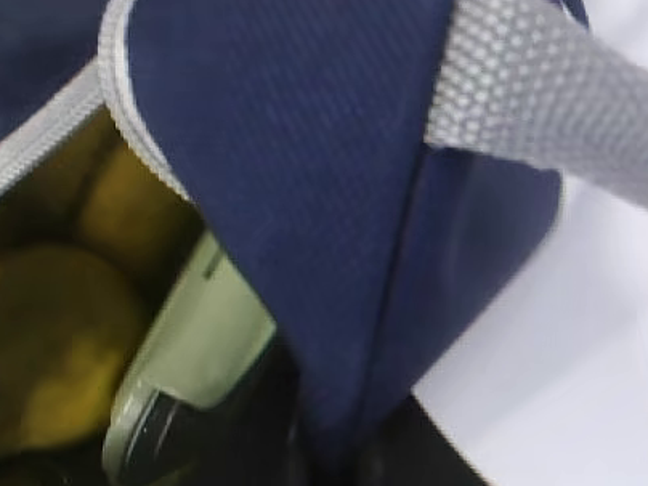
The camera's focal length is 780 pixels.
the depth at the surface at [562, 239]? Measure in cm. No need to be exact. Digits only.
36

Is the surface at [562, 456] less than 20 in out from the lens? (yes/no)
yes

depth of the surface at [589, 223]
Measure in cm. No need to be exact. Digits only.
37

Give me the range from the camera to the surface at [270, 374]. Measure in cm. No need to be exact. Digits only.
10

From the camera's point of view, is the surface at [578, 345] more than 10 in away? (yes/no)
yes

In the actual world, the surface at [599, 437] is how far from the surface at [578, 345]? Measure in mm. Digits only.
42

